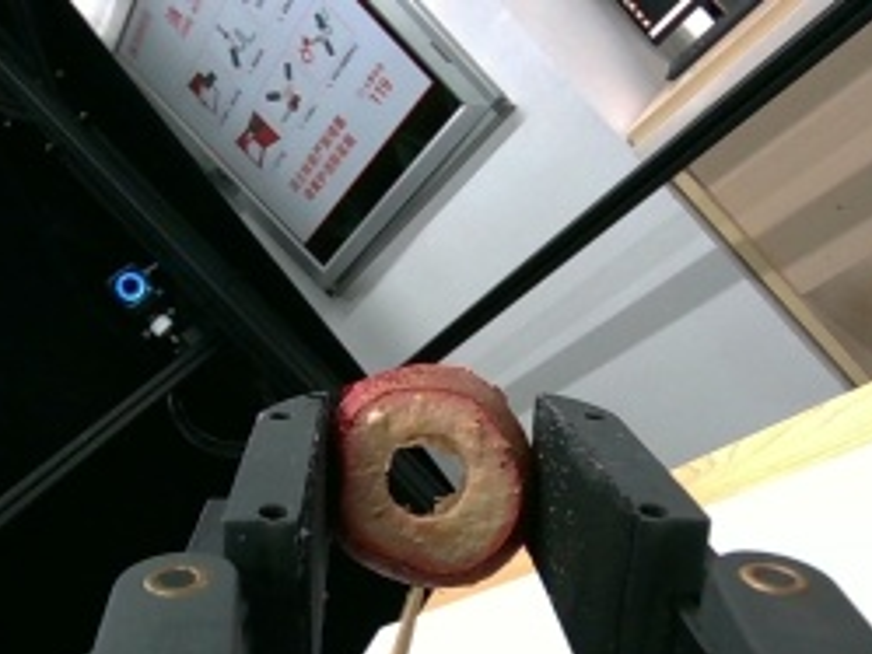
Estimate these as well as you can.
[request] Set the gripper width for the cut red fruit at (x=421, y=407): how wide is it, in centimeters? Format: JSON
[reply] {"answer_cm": 2.5}
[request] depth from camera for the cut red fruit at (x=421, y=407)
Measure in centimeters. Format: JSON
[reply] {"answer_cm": 10.2}
